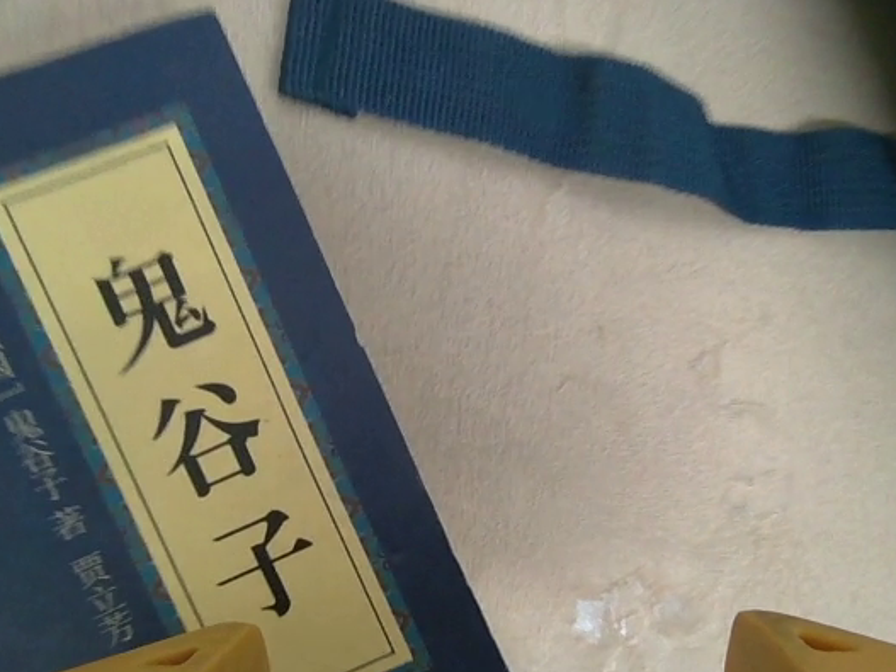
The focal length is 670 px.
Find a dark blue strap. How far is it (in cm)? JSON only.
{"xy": [512, 104], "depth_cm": 13.6}
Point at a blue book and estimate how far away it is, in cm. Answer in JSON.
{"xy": [136, 427], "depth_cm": 10.3}
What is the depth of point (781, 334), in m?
0.16
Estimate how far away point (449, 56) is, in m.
0.13
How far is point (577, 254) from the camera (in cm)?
14.2
